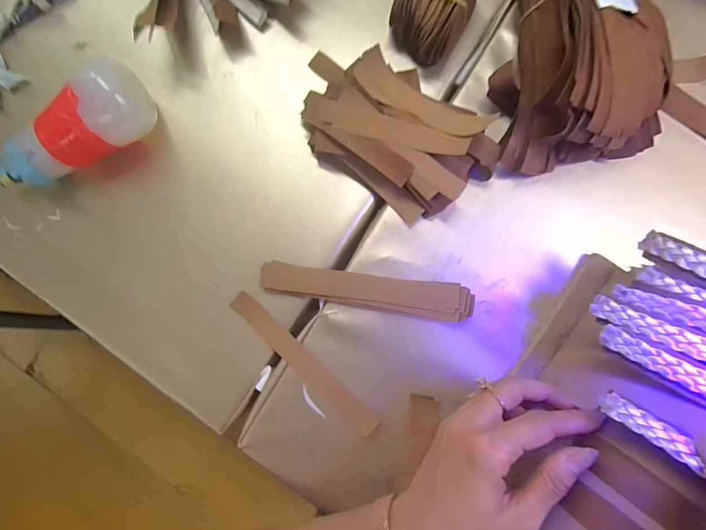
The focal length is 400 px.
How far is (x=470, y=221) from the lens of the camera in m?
0.346

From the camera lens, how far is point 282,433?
1.114 feet

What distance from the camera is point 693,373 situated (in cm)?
22.7

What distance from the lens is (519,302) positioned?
1.119 ft

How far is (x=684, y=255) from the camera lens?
0.257 m

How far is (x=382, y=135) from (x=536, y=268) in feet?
0.551

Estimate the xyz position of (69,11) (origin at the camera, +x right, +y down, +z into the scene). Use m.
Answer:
(-0.276, -0.246, 0.367)

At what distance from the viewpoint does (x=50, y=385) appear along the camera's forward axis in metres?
1.034

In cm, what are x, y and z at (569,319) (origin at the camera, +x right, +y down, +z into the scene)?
(17.0, 4.3, 33.0)

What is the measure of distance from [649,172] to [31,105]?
1.842 ft

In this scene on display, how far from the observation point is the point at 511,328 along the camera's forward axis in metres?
0.340

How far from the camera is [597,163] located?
13.55 inches

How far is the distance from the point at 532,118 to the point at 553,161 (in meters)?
0.040

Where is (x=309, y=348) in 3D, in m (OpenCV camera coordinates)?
(-0.039, 0.073, 0.347)

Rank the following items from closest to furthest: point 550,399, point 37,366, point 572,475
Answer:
point 572,475 < point 550,399 < point 37,366

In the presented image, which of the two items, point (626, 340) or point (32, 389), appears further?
point (32, 389)

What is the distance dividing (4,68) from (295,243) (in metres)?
0.325

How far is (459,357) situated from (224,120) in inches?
11.65

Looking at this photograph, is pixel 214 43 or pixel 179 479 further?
pixel 179 479

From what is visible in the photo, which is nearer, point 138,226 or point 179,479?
point 138,226

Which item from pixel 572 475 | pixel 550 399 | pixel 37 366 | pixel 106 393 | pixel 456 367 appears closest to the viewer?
pixel 572 475

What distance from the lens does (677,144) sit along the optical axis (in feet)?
1.124

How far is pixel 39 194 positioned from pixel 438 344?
0.383 meters
